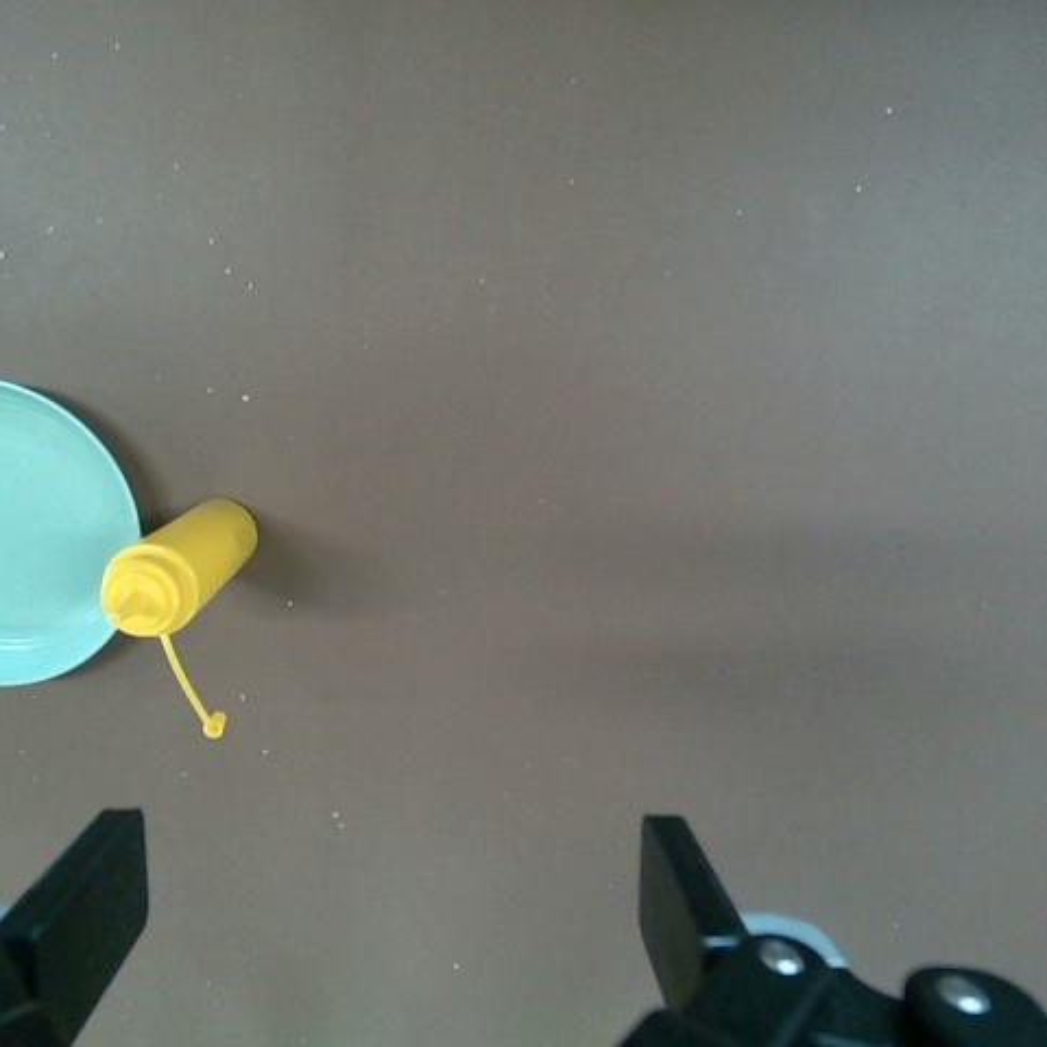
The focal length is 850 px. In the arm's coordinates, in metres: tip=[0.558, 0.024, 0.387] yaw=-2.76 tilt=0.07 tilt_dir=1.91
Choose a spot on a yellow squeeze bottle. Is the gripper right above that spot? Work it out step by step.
Yellow squeeze bottle: at (158, 583)
Going straight down, the gripper lands at: (436, 507)
Offset right in the image: about -0.131 m
Offset up in the image: about -0.011 m
Image right, in the arm's axes = (cos(yaw), sin(yaw)) = (cos(-2.76), sin(-2.76)) = (-0.928, -0.372)
Image up, in the arm's axes = (-sin(yaw), cos(yaw)) = (0.372, -0.928)
Move = offset right * image right + offset up * image up = -0.131 * (-0.928, -0.372) + (-0.011) * (0.372, -0.928) = (0.117, 0.059) m
Goal = tip + move = (0.558, 0.024) + (0.117, 0.059) = (0.675, 0.083) m
Distance to move = sqrt(0.117^2 + 0.059^2) = 0.131 m
Lined up (within 0.02 m)? 0.131 >= 0.02, so no
